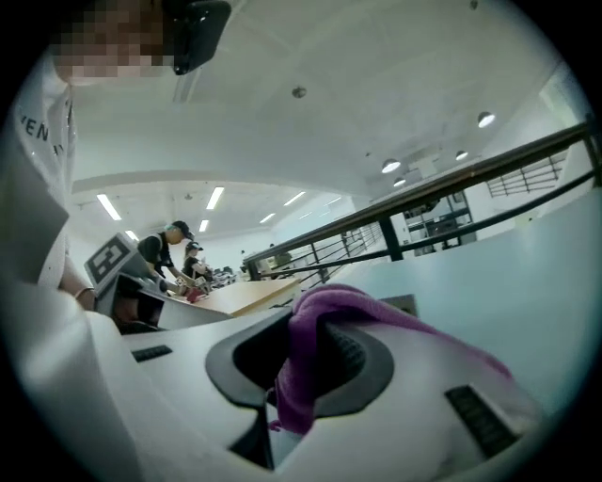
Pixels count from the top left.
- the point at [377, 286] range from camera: 15.5 in
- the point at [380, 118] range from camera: 99.6 in
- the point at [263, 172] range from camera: 85.0 in
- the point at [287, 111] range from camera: 86.0 in
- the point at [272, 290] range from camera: 30.6 in
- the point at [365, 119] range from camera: 101.1 in
